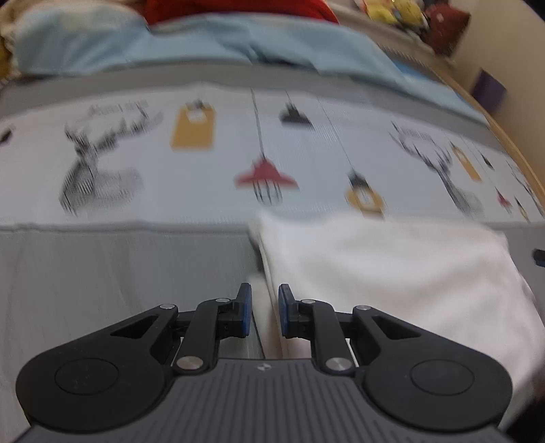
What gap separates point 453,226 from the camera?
31.9 cm

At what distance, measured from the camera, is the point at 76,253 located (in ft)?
0.684

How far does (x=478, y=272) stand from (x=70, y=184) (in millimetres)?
575

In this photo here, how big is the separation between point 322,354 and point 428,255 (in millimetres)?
278

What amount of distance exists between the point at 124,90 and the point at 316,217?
43.6 centimetres

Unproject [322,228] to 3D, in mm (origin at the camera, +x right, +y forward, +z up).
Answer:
(57, 267, 1)

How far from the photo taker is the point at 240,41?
488 mm

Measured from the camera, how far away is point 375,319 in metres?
0.088

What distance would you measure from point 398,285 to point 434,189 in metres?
0.231

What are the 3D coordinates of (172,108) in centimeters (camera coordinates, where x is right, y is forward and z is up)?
(-15.8, 36.4, 19.8)

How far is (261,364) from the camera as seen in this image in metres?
0.062

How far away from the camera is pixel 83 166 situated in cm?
27.0

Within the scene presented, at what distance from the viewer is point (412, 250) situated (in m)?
0.273

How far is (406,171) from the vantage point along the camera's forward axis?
376 mm

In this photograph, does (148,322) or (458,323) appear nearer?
(148,322)

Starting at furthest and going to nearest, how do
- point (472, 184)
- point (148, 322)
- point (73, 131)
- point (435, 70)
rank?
point (435, 70) → point (472, 184) → point (73, 131) → point (148, 322)

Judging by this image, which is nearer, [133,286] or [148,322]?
[148,322]
